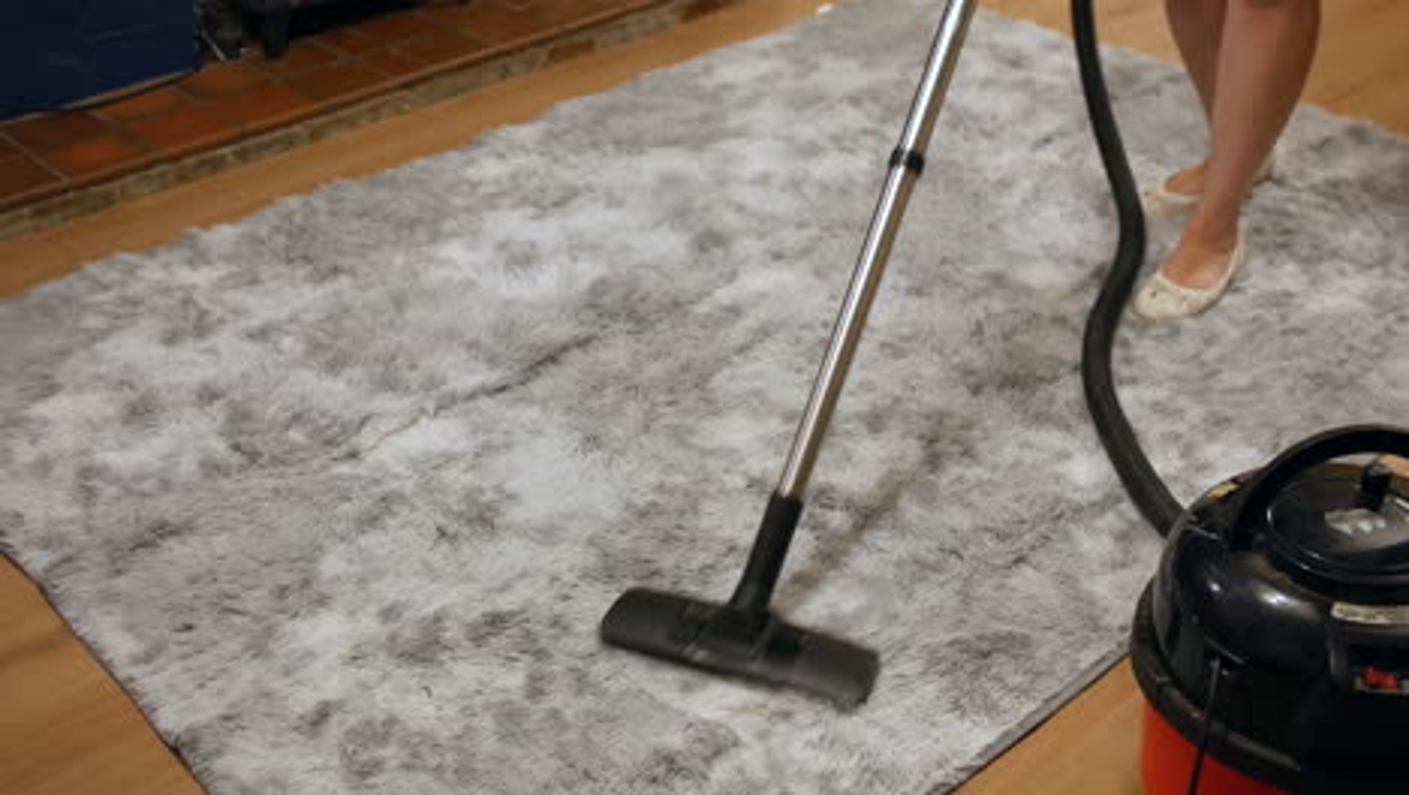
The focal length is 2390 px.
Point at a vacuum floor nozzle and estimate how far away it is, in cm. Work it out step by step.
Pixel: (742, 645)
Endpoints: (609, 612), (874, 679)
Size in the image = √((874 - 609)² + (679 - 612)²) = 273 px
Physical size ≈ 28.5 cm
Distance = focal length · physical size / size in the image = 2390 · 28.5 / 273 = 249.5 cm
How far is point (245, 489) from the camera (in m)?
2.74
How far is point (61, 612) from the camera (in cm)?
257.8
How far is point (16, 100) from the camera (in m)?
3.44
